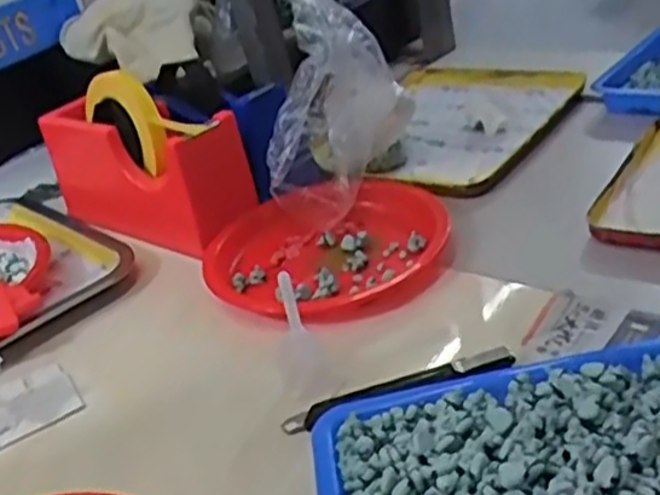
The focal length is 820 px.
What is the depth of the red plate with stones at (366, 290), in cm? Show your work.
Edge pixels: (204, 282), (451, 227)
Actual size across the view ≈ 18.9 cm
Apparent size = sqrt((451 - 204)^2 + (282 - 227)^2) = 253 px
Depth = focal length * actual size / apparent size = 820 * 18.9 / 253 = 61.3 cm
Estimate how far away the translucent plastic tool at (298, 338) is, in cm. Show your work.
Edge pixels: (289, 274), (294, 394)
Actual size across the view ≈ 7.0 cm
Apparent size = sqrt((294 - 289)^2 + (394 - 274)^2) = 120 px
Depth = focal length * actual size / apparent size = 820 * 7.0 / 120 = 47.8 cm
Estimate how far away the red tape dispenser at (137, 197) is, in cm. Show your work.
Edge pixels: (38, 123), (257, 201)
Actual size across the view ≈ 20.0 cm
Apparent size = sqrt((257 - 38)^2 + (201 - 123)^2) = 232 px
Depth = focal length * actual size / apparent size = 820 * 20.0 / 232 = 70.7 cm
